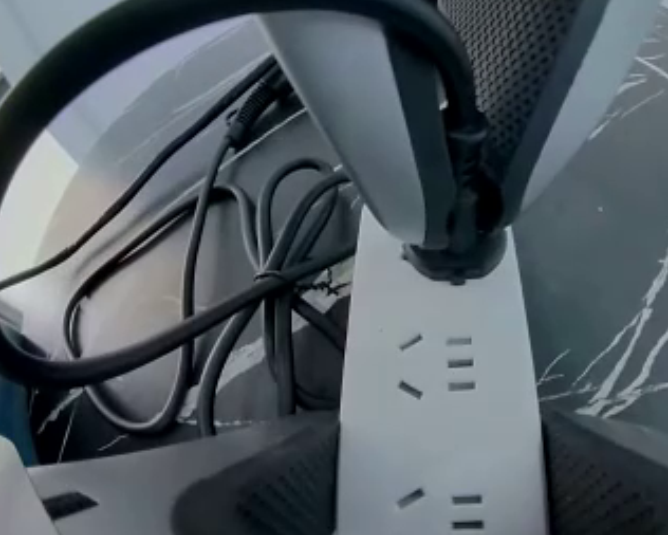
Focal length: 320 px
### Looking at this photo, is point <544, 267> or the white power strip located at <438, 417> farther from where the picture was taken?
point <544, 267>

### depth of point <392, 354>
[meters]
around 0.097m

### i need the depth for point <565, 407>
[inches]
around 3.4in

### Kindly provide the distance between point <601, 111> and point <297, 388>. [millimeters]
around 137mm

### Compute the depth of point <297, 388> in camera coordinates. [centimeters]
around 12.6cm

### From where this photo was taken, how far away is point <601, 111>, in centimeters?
around 5.4cm

